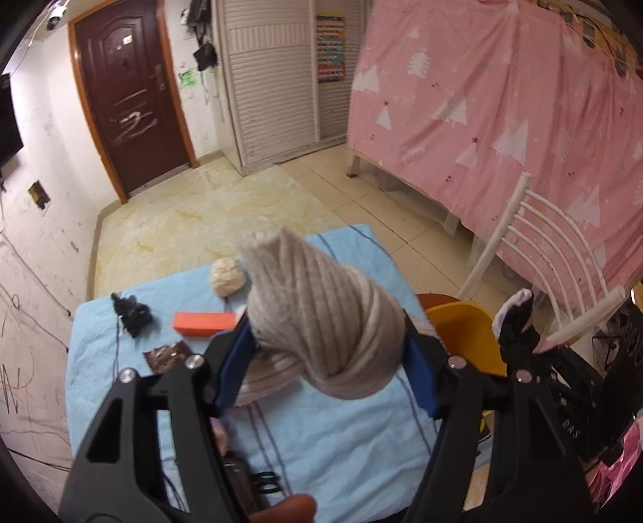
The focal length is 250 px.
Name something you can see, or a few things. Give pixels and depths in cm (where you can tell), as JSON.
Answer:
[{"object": "door", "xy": [129, 101]}, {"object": "orange box", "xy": [203, 323], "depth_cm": 26.9}, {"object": "blue bench cover", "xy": [342, 435], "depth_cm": 20.4}]

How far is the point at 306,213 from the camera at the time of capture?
1.614 meters

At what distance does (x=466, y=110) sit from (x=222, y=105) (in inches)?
66.53

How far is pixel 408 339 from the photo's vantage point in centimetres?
9.2

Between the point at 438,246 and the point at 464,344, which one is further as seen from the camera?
the point at 438,246

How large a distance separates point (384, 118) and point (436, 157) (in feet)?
1.372

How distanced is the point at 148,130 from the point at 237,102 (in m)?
0.986

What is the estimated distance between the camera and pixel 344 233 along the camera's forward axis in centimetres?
39.8

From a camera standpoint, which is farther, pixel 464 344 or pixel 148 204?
pixel 148 204

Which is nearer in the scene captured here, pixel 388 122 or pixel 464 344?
pixel 464 344

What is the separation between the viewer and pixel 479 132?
95.5 centimetres

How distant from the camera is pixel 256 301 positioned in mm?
86

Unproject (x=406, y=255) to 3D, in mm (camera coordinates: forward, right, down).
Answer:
(1366, 461, 6)

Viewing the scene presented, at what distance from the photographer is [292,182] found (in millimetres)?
1869

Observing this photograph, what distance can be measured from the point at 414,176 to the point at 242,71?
4.603 feet

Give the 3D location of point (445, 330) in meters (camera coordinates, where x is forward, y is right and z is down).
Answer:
(0.486, 0.266, 0.168)

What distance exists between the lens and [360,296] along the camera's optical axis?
3.26 inches

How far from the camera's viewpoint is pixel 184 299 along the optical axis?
0.316 m
